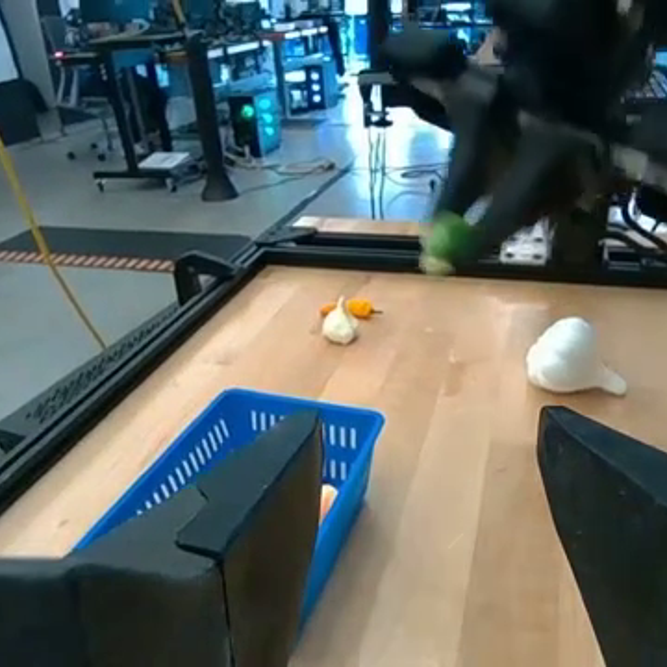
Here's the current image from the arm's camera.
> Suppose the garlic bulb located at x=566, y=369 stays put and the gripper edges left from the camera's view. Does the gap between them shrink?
No
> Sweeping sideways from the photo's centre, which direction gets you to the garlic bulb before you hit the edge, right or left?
Right
